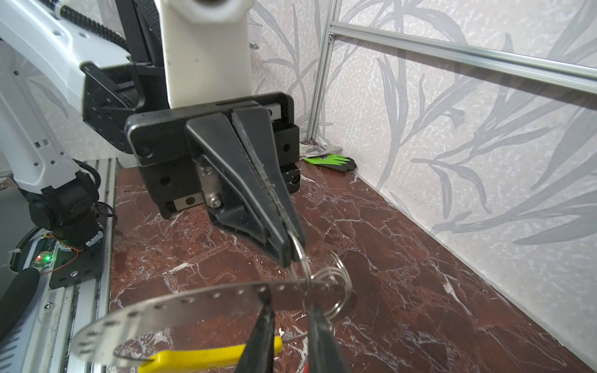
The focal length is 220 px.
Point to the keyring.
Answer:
(347, 288)

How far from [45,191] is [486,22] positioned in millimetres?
843

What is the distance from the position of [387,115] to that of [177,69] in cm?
68.6

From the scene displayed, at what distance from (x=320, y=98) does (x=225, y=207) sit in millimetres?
874

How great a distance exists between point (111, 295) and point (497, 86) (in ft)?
2.711

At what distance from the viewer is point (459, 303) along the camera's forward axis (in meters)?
0.467

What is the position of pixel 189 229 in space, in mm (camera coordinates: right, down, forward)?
(-252, 94, 498)

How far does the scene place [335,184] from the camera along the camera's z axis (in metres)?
0.725

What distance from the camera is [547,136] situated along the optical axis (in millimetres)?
434

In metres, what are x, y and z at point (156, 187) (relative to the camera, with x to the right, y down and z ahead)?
(-0.084, 0.001, 0.126)

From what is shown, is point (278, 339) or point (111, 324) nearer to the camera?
point (111, 324)

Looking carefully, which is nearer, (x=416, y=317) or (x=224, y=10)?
(x=224, y=10)

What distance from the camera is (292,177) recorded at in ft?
0.549

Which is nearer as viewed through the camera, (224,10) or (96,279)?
(224,10)

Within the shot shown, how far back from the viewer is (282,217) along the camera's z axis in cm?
8.9

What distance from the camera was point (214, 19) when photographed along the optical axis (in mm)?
99

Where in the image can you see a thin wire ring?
(303,261)

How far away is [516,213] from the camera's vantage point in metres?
0.491

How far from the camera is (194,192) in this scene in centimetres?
14.1
